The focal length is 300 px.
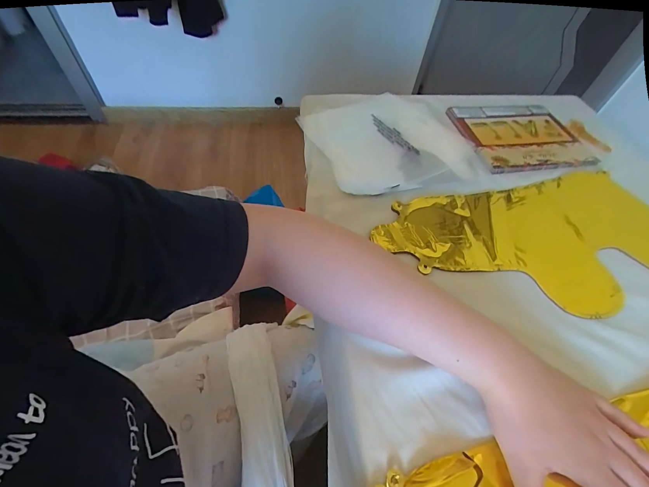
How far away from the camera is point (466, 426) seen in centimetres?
25.7

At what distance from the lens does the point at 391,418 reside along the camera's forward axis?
0.256 m

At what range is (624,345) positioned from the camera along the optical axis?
0.309 meters

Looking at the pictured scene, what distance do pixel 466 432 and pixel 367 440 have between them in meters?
0.085

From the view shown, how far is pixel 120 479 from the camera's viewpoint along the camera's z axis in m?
0.220

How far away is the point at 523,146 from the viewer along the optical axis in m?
0.508

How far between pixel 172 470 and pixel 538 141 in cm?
69.5

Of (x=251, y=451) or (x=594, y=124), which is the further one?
(x=594, y=124)

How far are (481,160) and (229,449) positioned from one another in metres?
0.553

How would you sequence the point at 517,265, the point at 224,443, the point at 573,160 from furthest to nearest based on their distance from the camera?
the point at 573,160
the point at 224,443
the point at 517,265

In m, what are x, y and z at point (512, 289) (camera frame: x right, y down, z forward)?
(0.208, 0.051, 0.336)

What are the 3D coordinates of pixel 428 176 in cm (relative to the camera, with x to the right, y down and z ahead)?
(15.1, -9.7, 44.1)

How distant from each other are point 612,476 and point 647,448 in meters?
0.066

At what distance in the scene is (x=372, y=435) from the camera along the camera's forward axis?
247mm

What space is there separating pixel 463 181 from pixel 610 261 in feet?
0.659

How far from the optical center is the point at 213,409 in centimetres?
41.8

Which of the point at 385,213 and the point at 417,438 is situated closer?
the point at 417,438

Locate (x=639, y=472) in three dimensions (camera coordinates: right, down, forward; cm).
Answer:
(24.1, 17.6, 23.3)

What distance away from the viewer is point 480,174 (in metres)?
0.456

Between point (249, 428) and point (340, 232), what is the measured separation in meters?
0.306

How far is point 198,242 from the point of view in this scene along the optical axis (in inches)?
9.66

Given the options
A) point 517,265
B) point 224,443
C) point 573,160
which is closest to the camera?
point 517,265

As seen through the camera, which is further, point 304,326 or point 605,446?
point 304,326
